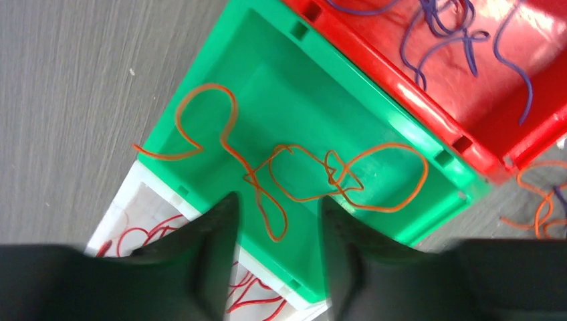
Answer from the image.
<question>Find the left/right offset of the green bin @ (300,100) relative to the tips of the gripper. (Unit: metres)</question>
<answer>0.015 metres to the right</answer>
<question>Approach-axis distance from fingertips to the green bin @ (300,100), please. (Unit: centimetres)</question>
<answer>about 9.1 centimetres</answer>
